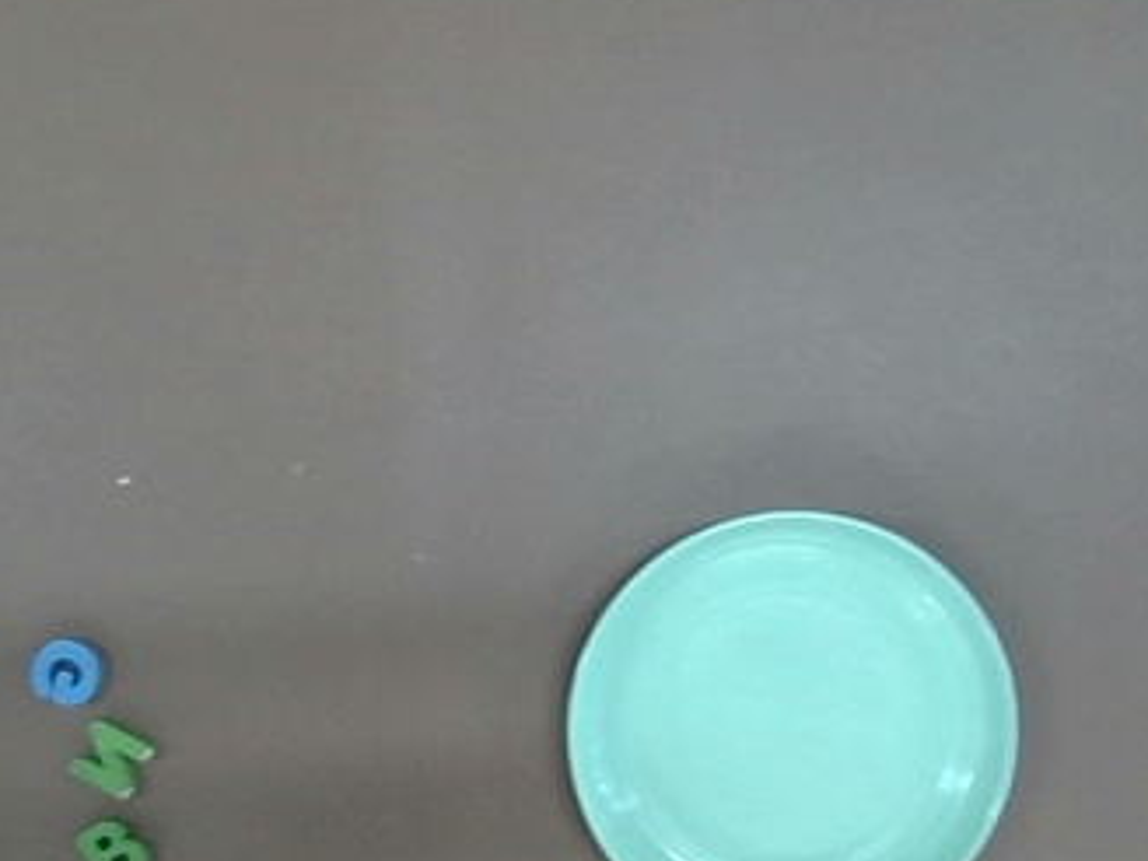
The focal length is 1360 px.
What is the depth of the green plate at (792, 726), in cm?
60.1
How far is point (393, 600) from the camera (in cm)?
62.9
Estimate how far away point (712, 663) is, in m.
0.622
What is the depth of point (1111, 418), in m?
0.608
